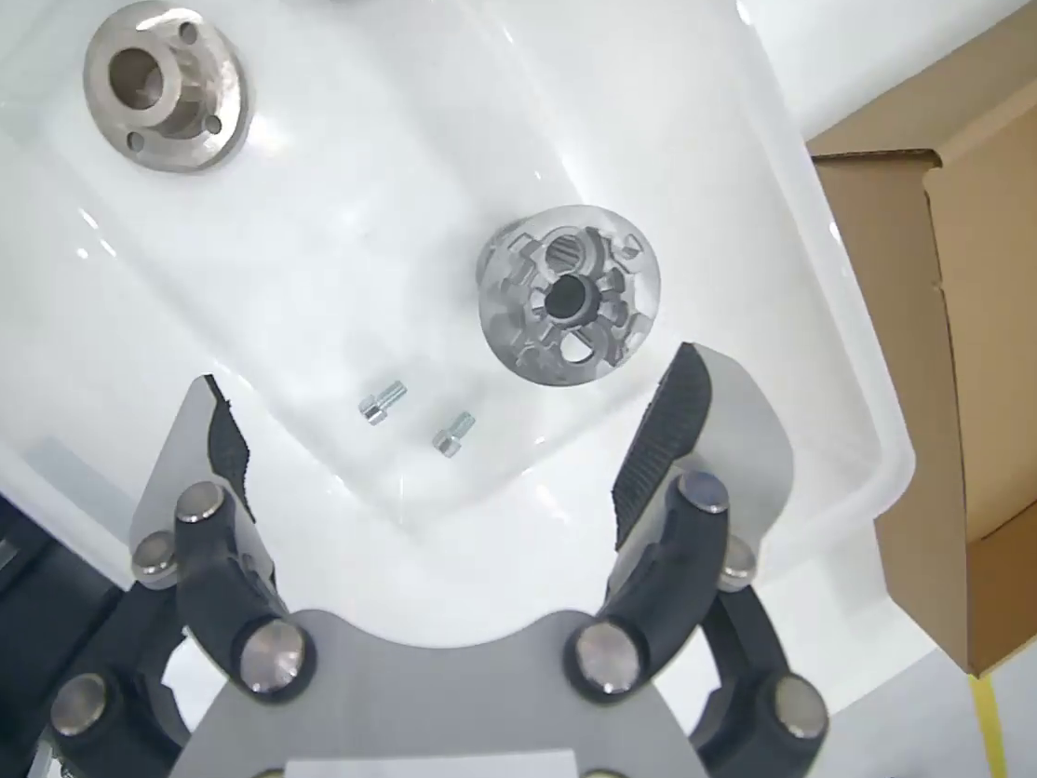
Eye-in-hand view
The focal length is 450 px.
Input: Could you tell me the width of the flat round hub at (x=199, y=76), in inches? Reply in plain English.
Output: The flat round hub at (x=199, y=76) is roughly 2.1 inches across.
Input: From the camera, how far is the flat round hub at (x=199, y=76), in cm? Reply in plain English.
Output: Along the camera's viewing axis, the flat round hub at (x=199, y=76) is 15.8 centimeters out.
